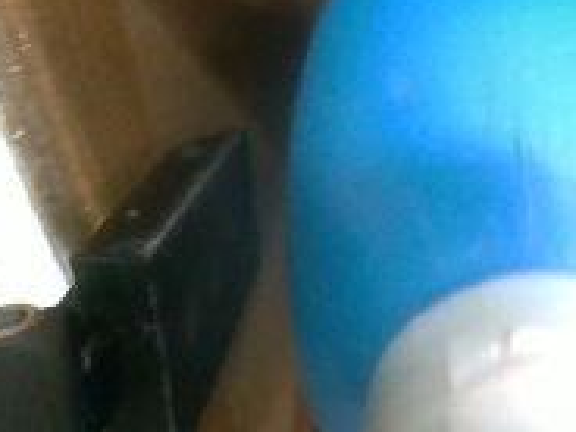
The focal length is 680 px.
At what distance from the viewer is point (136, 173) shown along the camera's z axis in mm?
86

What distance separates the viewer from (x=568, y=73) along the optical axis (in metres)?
0.06

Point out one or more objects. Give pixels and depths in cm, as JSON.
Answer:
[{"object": "white cap", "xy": [552, 417], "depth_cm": 4.4}, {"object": "blue bottle", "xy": [511, 139], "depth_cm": 6.1}]

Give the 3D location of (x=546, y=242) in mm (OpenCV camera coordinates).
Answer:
(23, 3, 60)

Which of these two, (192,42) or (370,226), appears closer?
(370,226)

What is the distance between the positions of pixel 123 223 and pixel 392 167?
0.03m

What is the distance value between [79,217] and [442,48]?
0.04 metres

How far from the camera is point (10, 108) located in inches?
3.04

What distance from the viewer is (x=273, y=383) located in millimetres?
135

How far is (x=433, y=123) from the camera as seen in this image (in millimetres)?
63

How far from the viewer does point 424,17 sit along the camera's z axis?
67 millimetres

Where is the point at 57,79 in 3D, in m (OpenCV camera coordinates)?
(-0.026, -0.016, 0.081)

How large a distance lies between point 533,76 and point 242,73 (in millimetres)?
90

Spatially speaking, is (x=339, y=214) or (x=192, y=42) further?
(x=192, y=42)

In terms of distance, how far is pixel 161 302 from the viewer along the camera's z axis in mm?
71

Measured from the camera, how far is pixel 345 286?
67mm
